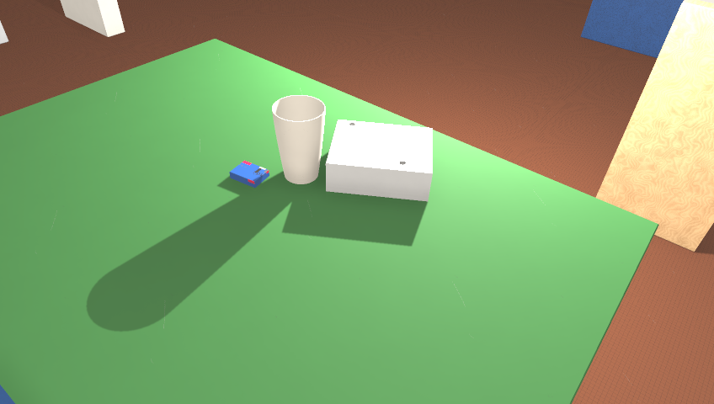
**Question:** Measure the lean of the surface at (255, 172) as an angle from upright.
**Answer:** 89°

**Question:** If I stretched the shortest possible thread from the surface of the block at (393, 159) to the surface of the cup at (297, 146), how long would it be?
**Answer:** 1.4 cm

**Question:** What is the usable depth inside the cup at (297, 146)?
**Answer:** 13.9 cm

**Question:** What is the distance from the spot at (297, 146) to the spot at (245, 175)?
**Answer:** 12.4 cm

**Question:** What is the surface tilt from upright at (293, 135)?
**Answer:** 5°

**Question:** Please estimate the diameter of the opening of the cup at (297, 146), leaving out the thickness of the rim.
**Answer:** 8.8 cm

